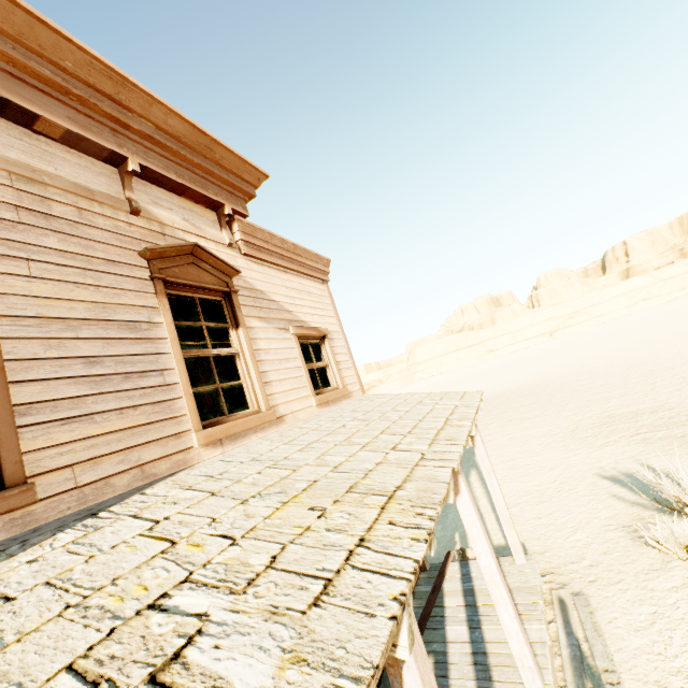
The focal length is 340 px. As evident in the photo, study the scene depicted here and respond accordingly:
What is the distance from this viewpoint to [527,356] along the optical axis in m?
61.0

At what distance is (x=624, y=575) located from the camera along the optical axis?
5469 mm

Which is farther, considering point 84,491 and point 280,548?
point 84,491

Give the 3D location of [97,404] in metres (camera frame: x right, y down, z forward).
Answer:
(-1.97, 0.48, 2.75)

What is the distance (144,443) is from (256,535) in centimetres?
169

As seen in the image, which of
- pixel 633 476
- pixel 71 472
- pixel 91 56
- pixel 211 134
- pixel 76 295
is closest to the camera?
pixel 71 472

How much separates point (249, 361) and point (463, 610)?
4988 millimetres

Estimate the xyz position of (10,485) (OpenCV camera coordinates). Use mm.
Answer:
(-2068, 876, 2131)

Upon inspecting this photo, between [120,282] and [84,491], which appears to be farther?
[120,282]

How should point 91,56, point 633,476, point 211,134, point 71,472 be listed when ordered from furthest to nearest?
point 633,476, point 211,134, point 91,56, point 71,472

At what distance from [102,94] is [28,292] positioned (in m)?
2.25

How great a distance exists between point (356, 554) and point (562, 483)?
10.0 metres

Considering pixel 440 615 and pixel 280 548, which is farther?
pixel 440 615

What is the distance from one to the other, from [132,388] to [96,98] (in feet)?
9.41

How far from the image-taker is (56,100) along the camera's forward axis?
314 cm

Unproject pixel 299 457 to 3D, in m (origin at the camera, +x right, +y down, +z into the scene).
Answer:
(-0.42, 1.07, 3.25)

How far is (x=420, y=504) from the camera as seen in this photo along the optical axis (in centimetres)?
205

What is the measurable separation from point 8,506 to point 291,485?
1702mm

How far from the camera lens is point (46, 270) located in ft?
9.10

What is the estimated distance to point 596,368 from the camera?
25266 mm

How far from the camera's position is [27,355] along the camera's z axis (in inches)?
97.0

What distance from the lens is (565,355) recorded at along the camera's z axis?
41.1 metres

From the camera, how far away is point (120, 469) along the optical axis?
2730 millimetres
